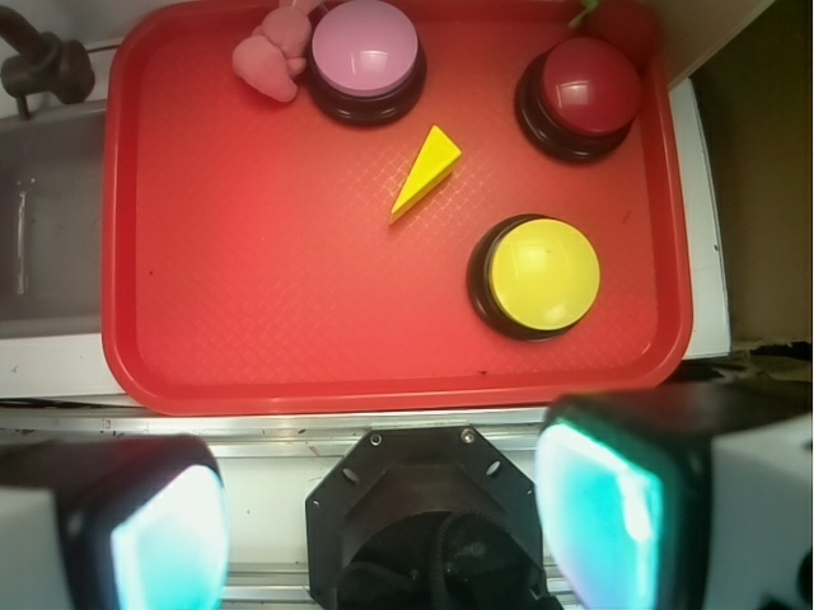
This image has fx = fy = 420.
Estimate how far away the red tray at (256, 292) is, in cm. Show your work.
Physical size ~ 41.1 cm
Edge pixels: (104, 207), (681, 207)
Size in the image = 681 - 104 = 577 px
Depth = focal length * physical size / size in the image = 420 * 41.1 / 577 = 29.9 cm
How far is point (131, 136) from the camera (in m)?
0.29
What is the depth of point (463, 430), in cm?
27.4
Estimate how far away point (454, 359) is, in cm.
29.4
